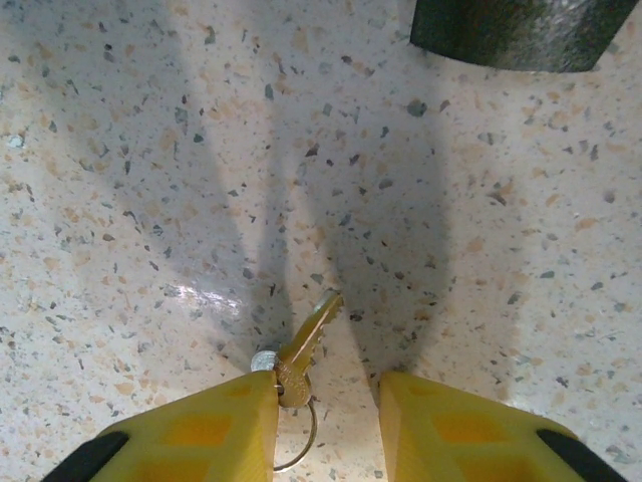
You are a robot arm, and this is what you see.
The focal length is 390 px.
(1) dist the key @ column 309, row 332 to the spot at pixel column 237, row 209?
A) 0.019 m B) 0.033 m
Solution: B
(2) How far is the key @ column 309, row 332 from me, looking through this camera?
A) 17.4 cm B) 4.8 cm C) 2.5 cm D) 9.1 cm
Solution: D
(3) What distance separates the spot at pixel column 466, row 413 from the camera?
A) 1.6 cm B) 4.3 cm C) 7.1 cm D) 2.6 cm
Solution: C
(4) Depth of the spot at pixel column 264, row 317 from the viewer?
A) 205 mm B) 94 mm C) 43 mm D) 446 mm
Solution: B
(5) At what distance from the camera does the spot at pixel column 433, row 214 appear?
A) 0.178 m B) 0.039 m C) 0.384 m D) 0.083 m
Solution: D
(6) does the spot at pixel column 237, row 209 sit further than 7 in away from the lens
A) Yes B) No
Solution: B
